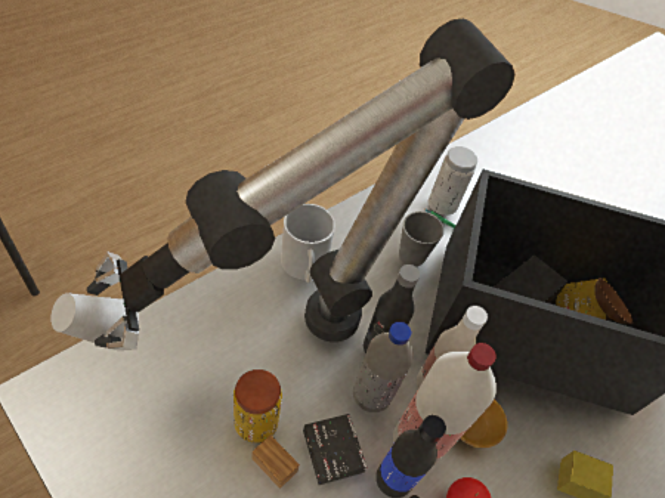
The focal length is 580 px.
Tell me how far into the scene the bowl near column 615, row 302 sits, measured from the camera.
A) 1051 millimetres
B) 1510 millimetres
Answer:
A
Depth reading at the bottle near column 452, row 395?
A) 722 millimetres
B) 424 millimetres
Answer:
A
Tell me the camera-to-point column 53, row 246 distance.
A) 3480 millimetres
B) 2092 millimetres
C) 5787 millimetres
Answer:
B
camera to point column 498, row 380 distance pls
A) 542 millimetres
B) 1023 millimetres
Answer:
B
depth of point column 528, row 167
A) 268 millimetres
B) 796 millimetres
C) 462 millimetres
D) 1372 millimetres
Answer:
D
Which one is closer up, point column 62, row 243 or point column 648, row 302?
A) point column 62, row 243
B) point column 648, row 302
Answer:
B
